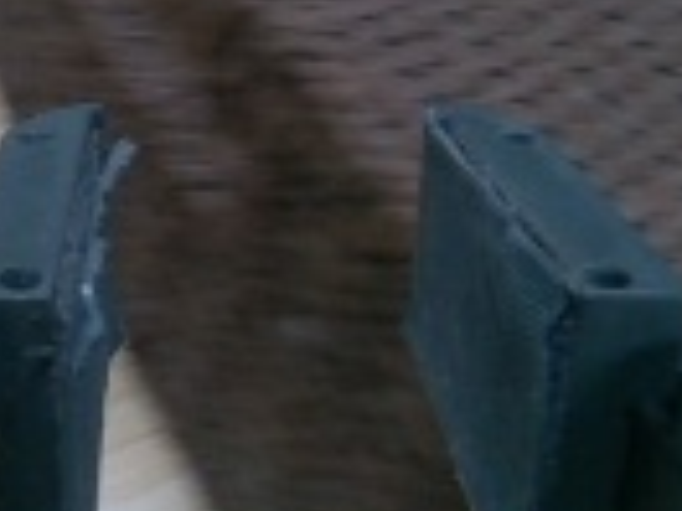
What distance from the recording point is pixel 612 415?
80mm

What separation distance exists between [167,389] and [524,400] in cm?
16.6

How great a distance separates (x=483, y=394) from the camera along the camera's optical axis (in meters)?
0.090

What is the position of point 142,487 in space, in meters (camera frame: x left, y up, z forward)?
(0.043, -0.049, 0.241)

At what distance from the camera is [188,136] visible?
19.4 cm

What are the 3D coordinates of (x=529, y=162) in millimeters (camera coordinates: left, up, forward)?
(-15, 8, 94)

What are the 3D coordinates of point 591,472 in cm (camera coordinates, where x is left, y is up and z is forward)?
(-1.6, -1.4, 8.2)

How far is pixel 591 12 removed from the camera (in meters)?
0.348

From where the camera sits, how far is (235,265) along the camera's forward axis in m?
0.195

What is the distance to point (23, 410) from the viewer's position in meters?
0.074

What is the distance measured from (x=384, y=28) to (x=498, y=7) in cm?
3.8

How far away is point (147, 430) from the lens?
0.248 metres

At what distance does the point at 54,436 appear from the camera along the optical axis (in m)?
0.074

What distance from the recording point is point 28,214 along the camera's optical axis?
8.1 cm

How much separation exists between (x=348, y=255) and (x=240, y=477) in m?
0.078
